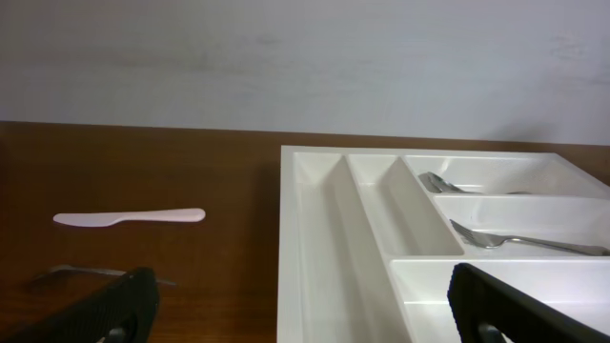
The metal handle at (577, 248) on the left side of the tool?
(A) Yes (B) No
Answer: (B) No
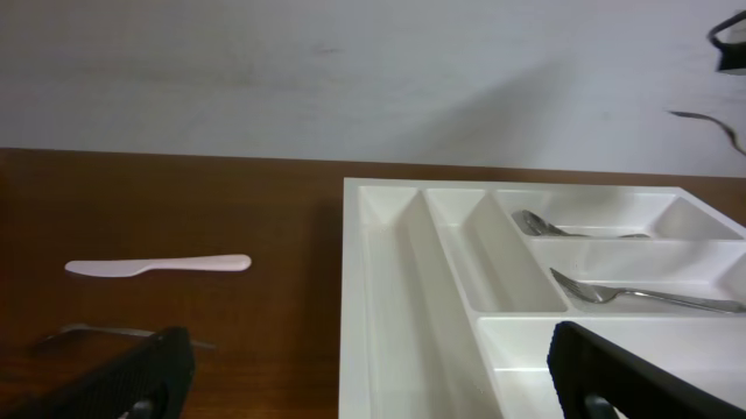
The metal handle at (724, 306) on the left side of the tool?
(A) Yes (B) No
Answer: (B) No
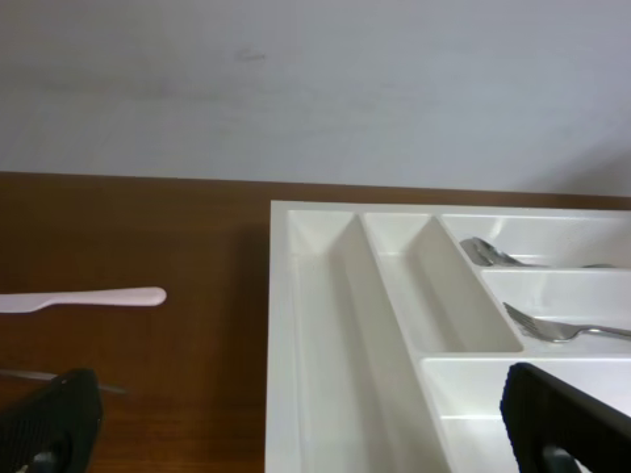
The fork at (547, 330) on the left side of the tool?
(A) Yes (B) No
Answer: (B) No
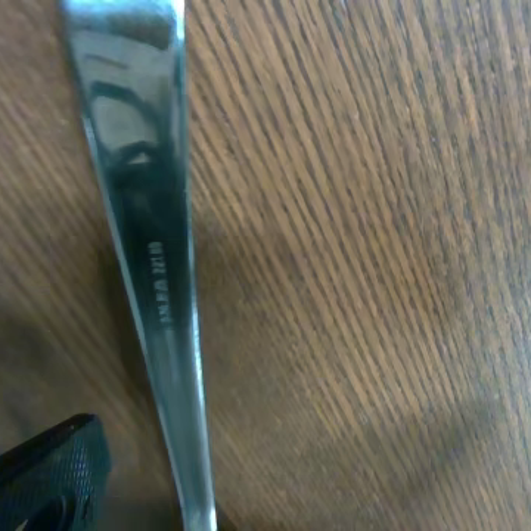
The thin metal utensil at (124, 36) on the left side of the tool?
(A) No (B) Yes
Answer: (B) Yes
